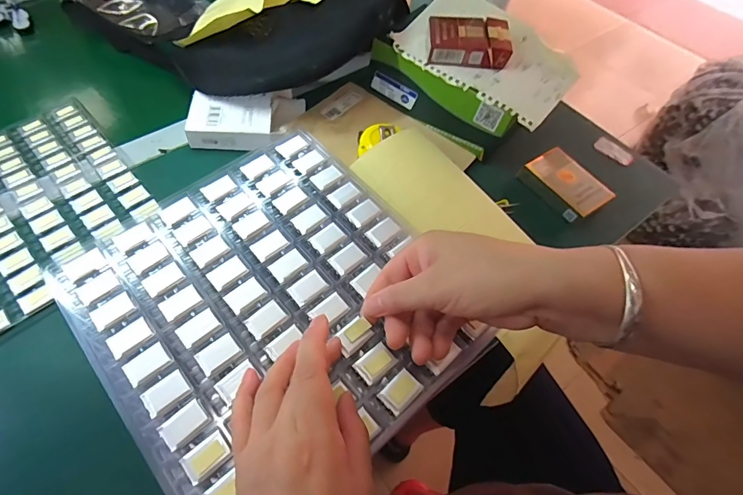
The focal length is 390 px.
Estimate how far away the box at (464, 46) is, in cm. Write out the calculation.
Edges: (429, 41), (511, 44)
Real size ≈ 9.6 cm
Size in pixels = sqrt((511 - 429)^2 + (44 - 41)^2) = 82 px
Depth = focal length * real size / size in pixels = 390 * 9.6 / 82 = 45.7 cm
